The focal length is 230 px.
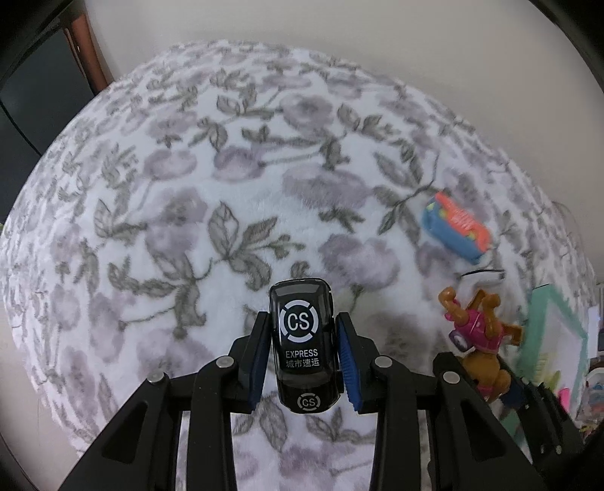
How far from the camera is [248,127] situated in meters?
0.216

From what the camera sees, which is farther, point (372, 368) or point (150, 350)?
point (150, 350)

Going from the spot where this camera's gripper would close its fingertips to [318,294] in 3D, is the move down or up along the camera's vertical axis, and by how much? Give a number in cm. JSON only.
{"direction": "up", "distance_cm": 1.8}

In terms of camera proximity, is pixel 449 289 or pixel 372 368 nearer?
pixel 372 368

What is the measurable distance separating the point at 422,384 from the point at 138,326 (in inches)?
7.56

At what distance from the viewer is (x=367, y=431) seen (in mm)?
134

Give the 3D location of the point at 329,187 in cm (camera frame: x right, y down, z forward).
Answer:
(2.5, -6.2, 19.4)

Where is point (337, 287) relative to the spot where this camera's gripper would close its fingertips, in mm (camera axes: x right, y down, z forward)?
(27, -14, 37)

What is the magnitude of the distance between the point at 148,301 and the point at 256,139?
18.2cm

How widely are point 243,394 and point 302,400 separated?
4.2 cm

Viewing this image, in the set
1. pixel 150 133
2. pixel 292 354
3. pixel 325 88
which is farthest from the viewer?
pixel 325 88

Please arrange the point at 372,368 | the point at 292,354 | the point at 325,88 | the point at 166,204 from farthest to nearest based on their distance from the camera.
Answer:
the point at 325,88
the point at 166,204
the point at 292,354
the point at 372,368

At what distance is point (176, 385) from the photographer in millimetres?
68

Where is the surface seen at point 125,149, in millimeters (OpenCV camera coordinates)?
(-222, -138, 205)

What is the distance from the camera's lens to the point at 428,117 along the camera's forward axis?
246 millimetres

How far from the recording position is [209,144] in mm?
206

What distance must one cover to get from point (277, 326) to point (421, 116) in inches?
12.76

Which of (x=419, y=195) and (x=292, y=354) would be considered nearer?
(x=292, y=354)

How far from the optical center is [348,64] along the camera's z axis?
0.284 metres

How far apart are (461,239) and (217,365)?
204mm

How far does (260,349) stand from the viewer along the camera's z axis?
9.1 cm

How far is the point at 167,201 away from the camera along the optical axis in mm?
181

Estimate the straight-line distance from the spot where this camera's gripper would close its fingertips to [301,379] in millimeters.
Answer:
40

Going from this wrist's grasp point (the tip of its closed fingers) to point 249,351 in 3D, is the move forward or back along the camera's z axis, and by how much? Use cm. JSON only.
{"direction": "back", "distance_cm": 4.4}

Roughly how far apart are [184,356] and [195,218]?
0.362ft

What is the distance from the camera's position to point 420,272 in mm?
175

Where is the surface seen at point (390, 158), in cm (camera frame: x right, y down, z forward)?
(9.3, -10.4, 21.2)
